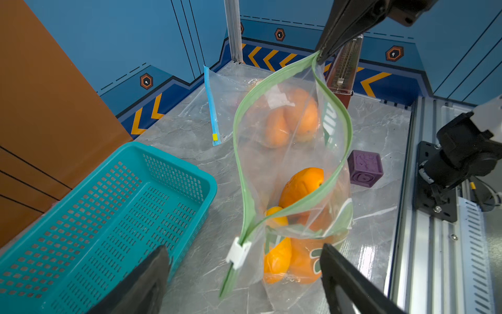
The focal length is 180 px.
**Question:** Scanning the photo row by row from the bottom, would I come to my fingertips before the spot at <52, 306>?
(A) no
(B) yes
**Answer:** A

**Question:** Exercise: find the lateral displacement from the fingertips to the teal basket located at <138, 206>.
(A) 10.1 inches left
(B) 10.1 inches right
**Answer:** A

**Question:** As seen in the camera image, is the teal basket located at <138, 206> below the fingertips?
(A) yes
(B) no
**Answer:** B

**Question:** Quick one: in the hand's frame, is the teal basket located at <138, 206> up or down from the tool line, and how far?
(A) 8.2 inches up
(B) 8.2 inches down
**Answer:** B

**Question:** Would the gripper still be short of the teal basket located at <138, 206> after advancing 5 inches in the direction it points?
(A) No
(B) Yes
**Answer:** B

